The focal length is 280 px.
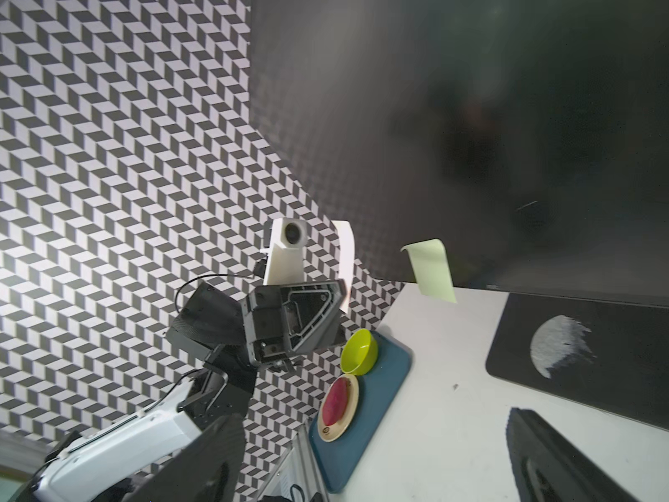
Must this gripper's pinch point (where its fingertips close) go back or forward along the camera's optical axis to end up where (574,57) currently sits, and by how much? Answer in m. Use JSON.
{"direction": "forward", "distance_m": 0.026}

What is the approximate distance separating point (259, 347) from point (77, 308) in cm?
55.1

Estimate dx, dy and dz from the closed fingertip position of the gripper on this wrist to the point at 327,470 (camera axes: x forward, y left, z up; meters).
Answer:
(0.450, 0.019, -0.353)

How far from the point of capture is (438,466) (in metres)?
0.39

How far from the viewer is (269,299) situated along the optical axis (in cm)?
28.2

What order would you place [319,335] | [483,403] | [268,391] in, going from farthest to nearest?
[268,391] > [483,403] > [319,335]

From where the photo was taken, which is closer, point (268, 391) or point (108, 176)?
point (108, 176)

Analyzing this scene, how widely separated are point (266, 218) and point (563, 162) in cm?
60.5

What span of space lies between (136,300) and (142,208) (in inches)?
7.29

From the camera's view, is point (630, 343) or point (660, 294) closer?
point (660, 294)

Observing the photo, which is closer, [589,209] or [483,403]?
[589,209]

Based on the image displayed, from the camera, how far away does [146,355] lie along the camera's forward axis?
63.6 cm

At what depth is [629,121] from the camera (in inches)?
4.68

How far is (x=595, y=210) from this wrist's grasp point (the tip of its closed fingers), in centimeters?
17.0

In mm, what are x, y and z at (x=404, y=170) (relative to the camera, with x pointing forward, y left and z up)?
(252, -64, 67)

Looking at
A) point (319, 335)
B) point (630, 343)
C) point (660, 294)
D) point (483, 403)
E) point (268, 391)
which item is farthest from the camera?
point (268, 391)

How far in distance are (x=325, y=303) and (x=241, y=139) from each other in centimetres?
51.7

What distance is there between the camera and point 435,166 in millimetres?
221

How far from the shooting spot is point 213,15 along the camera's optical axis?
23.98 inches

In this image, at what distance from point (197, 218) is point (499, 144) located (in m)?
0.62

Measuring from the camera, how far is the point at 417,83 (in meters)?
0.18

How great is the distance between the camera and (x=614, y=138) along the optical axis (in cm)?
12.6

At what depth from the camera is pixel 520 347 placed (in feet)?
1.29

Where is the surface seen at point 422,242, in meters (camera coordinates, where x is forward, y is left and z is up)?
(0.305, -0.098, 0.008)

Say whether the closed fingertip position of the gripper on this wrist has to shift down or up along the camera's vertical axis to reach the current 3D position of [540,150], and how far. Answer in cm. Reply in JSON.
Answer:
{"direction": "up", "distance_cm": 10.6}

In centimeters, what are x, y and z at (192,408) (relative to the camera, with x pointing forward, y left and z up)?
(33.2, 16.6, -17.2)

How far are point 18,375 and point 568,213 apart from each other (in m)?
0.90
